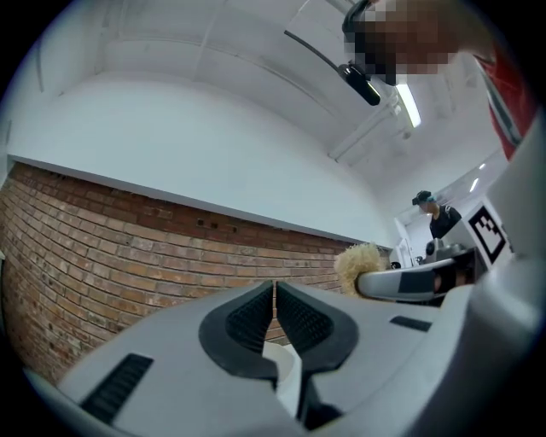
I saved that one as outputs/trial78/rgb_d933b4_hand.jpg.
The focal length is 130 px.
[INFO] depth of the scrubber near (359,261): 0.116 metres
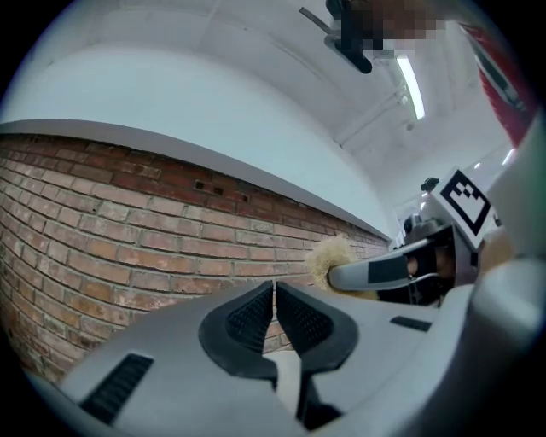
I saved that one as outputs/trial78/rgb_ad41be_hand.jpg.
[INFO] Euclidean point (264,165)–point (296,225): 0.356 metres
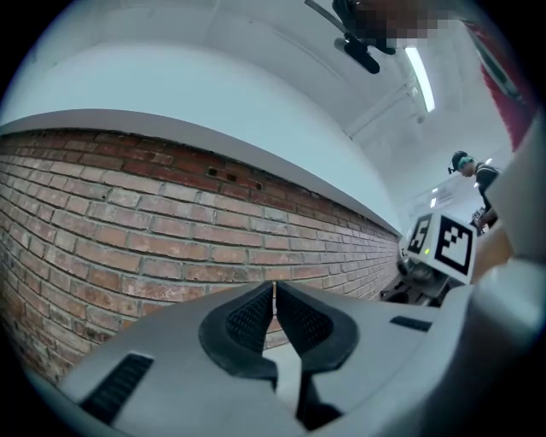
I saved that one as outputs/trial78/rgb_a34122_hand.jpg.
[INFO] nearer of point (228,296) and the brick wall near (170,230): point (228,296)
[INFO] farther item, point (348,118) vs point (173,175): point (348,118)
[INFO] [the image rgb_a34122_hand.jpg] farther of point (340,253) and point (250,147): point (340,253)
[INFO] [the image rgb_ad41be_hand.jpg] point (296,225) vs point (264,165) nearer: point (264,165)
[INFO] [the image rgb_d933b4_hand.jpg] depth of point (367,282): 0.103 metres
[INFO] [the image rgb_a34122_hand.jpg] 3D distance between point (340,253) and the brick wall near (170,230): 0.834 metres
